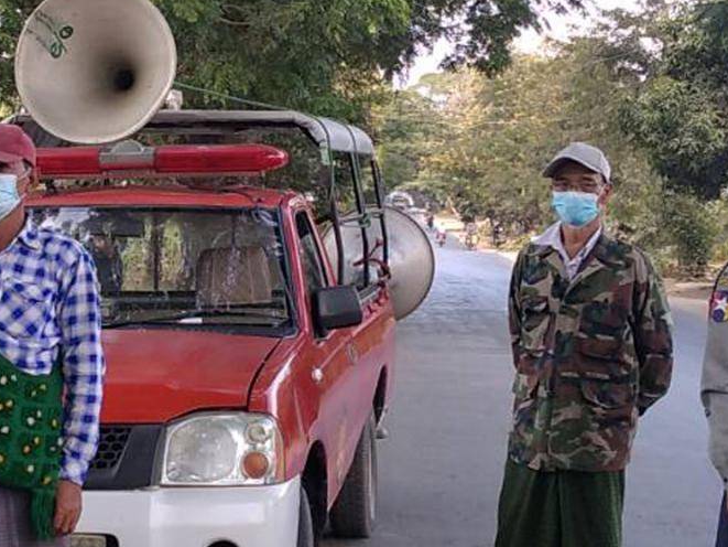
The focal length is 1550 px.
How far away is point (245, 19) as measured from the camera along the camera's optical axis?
556 inches

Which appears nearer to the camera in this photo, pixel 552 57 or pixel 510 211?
pixel 552 57

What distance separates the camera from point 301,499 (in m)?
5.23

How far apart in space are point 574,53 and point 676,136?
419 inches

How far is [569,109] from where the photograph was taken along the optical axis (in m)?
38.2

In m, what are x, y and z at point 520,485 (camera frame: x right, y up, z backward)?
(0.51, -0.69, -5.10)

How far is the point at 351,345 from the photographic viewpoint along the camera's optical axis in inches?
275

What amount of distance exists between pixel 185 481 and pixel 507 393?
9511 mm

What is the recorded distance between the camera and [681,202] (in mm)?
39154

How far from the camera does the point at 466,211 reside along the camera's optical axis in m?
74.3

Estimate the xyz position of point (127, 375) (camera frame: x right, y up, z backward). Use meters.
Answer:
(-0.76, -0.33, -4.99)

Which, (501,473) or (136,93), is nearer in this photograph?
(136,93)

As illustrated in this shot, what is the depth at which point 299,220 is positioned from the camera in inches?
267

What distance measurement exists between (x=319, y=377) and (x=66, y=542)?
1889mm

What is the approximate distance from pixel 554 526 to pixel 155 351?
57.8 inches

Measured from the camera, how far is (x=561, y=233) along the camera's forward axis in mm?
5145

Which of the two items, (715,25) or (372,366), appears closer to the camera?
(372,366)

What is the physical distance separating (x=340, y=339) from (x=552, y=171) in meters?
1.82

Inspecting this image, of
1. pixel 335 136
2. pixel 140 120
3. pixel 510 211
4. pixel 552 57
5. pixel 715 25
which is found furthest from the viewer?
pixel 510 211

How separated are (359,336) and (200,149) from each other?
1.17 metres

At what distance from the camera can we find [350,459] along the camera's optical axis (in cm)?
705

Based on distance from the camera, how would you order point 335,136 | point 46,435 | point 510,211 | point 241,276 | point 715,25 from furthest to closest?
1. point 510,211
2. point 715,25
3. point 335,136
4. point 241,276
5. point 46,435

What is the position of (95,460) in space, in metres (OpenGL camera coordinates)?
(-0.83, -0.58, -4.80)
